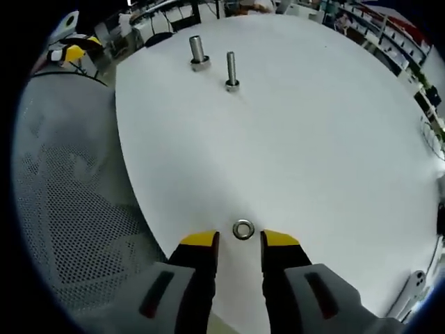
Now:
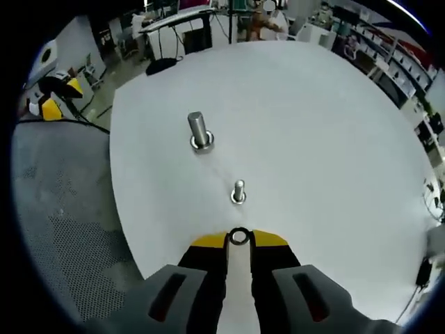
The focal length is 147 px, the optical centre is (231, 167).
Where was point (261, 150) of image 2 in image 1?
[251, 66]
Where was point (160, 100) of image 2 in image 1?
[161, 56]
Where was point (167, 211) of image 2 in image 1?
[167, 112]
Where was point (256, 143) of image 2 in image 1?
[247, 63]
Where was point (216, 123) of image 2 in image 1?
[211, 57]
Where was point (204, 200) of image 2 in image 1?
[203, 97]
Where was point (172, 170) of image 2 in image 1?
[174, 86]
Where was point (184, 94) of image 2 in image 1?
[182, 49]
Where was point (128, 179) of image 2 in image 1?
[132, 105]
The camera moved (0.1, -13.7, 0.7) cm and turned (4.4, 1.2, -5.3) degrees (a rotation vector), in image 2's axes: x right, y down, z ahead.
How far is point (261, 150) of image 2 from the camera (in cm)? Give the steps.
In image 1: (251, 66)
Lens distortion: too large to triangulate
Estimated depth: about 22.9 cm
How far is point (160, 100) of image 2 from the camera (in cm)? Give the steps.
In image 1: (161, 56)
Lens distortion: too large to triangulate
Estimated depth: about 29.5 cm
